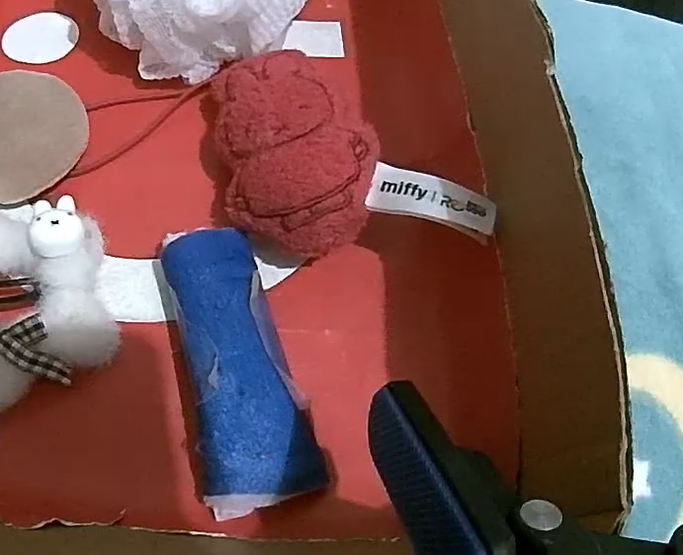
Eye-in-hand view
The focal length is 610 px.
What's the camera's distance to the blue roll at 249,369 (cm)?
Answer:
Approx. 14.6 cm.
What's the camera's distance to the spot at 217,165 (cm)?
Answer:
Approx. 19.0 cm.
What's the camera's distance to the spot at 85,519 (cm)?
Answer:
Approx. 13.2 cm.
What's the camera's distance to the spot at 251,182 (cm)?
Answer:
Approx. 16.1 cm.
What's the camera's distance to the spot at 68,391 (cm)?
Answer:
Approx. 14.9 cm.
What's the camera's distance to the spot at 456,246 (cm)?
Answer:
Approx. 16.9 cm.
